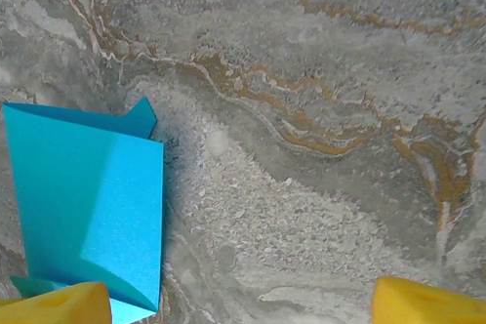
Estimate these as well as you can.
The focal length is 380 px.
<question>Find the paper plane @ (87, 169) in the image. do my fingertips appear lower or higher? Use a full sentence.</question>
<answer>The fingertips are lower in the image.</answer>
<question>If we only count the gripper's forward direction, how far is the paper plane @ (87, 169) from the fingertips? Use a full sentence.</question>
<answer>Moving straight along its axis, the tool tip reaches the level of the paper plane @ (87, 169) after 4.4 inches.</answer>
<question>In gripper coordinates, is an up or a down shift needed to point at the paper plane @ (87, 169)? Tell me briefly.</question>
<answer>It's down.</answer>
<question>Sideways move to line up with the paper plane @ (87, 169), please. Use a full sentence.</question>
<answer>The sideways correction needed to align the end effector with the paper plane @ (87, 169) is 3.2 inches to the left.</answer>
